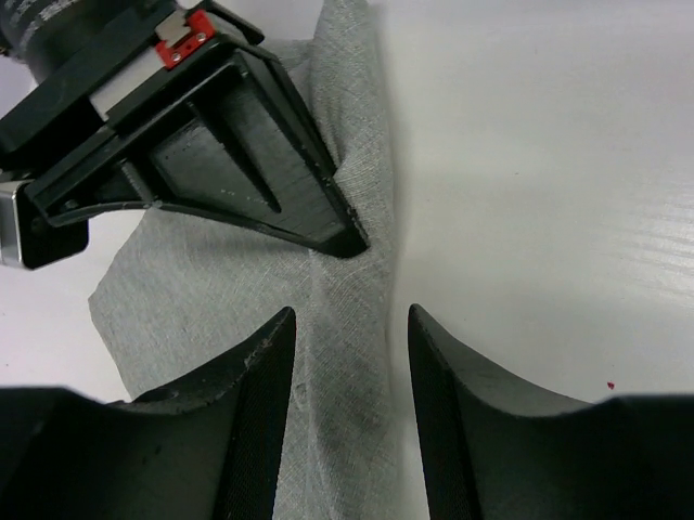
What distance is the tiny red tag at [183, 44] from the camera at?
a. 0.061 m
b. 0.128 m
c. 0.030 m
b
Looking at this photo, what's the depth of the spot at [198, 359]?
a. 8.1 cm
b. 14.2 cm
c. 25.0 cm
c
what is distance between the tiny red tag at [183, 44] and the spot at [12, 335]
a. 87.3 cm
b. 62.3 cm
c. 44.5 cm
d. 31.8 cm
c
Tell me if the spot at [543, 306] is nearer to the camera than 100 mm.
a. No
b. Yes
a
